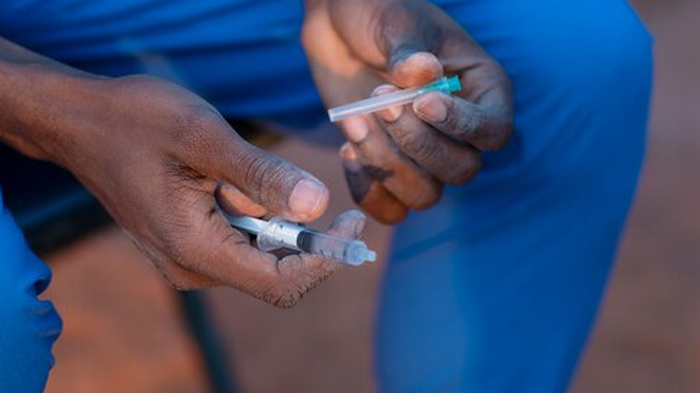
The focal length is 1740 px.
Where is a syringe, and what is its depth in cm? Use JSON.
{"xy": [301, 239], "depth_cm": 92.7}
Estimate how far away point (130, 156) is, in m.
0.96
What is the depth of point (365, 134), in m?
1.06
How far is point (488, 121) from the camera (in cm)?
101.7
